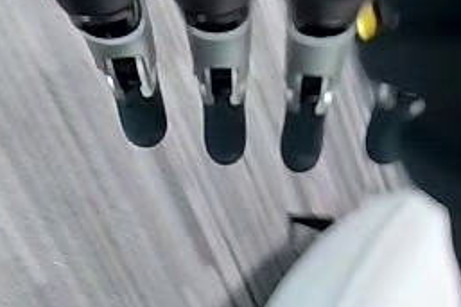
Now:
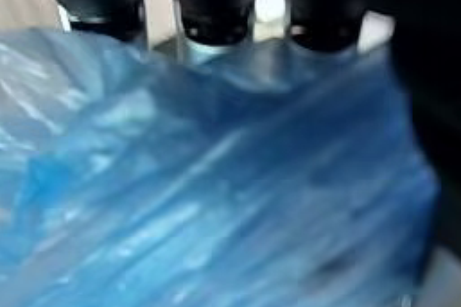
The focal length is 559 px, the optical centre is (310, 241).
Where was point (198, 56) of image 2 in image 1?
moved
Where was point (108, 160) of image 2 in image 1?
out of view
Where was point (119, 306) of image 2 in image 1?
out of view
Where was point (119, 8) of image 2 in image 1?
on the gripper
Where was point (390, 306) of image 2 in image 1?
moved
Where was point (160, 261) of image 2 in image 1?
out of view
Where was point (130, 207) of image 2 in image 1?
out of view
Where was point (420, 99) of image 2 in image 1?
on the gripper
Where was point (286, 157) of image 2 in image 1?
out of view
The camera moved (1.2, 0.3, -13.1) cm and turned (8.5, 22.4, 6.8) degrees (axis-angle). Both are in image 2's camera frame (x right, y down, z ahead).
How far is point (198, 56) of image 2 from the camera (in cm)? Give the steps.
In image 1: it moved, so can't triangulate
Depth ≈ 12.4 cm
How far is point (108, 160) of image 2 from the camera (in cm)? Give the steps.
In image 1: out of view, so can't triangulate
Depth ≈ 12.1 cm
